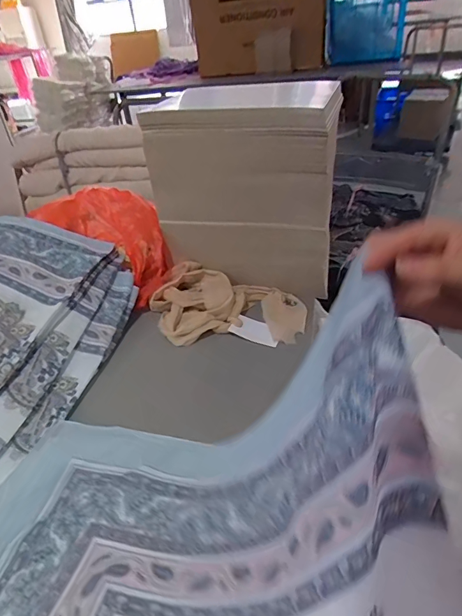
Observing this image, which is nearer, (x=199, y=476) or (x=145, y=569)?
(x=145, y=569)

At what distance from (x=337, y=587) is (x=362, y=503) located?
0.051 metres

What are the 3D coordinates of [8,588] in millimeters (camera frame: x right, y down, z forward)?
(-205, 259, 379)

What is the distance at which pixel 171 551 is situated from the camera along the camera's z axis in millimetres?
395

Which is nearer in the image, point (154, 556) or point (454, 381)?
point (154, 556)

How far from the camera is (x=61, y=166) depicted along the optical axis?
131.6 cm

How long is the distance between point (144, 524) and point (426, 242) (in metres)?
0.374

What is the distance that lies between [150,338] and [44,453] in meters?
0.274

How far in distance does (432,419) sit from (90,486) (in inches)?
26.81

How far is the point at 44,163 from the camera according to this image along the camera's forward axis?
1.303m

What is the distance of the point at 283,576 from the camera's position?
29.6cm

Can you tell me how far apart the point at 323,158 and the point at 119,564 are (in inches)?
21.67

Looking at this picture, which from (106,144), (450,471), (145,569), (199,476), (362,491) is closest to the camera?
(362,491)

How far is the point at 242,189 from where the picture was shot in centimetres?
69.8

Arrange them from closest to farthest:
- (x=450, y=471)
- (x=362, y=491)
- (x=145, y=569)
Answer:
(x=362, y=491) → (x=145, y=569) → (x=450, y=471)

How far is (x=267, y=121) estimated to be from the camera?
56.6cm

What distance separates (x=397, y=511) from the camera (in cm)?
17.8

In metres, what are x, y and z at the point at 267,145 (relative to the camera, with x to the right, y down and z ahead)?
(0.054, -0.239, 0.601)

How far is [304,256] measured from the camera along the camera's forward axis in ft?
2.210

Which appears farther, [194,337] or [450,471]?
[450,471]

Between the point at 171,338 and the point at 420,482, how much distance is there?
50.0cm

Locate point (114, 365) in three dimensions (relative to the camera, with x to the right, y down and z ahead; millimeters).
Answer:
(-189, 94, 665)

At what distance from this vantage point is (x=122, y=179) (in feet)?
4.529
